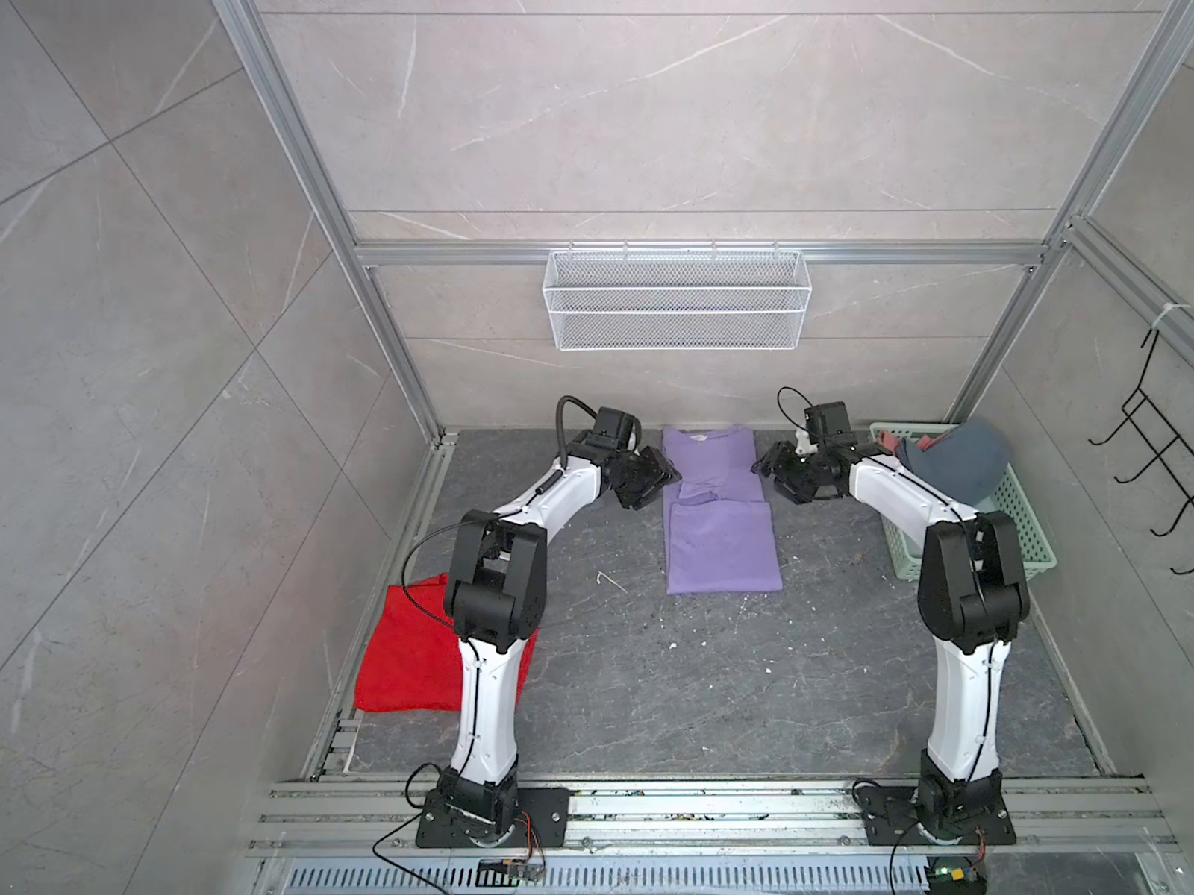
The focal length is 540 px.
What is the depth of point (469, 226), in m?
0.91
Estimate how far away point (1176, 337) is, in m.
0.70
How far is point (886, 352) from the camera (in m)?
1.11
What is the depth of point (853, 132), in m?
0.80
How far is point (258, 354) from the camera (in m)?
0.74
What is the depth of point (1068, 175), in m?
0.86
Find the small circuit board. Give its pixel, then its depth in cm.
(489, 871), 73.6 cm
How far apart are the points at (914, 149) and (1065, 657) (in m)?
0.88
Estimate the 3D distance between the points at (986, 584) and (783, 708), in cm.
40.2
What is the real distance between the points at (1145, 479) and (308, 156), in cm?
131.2
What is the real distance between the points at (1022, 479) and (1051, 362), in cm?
22.0
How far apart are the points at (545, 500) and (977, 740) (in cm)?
57.0
